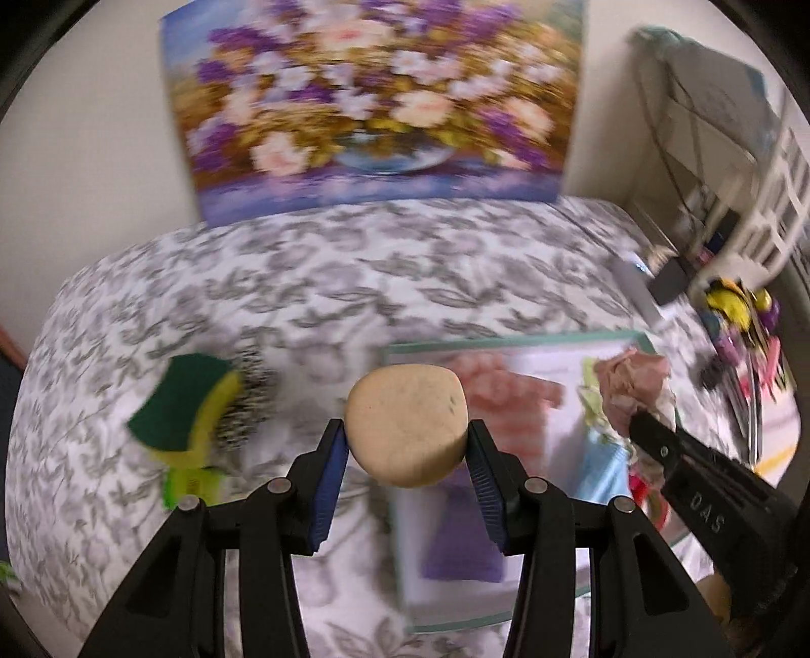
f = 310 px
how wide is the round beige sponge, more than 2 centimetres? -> yes
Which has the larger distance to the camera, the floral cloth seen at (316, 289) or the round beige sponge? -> the floral cloth
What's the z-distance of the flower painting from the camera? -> 29.7 centimetres
